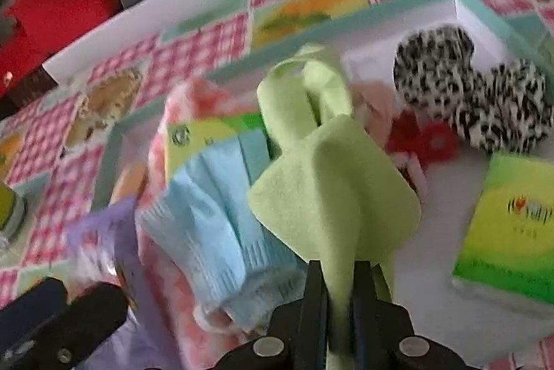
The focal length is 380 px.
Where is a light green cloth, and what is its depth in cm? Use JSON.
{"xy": [332, 197], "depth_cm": 11.0}
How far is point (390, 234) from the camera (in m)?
0.120
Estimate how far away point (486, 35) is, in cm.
23.2
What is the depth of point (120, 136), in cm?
27.9
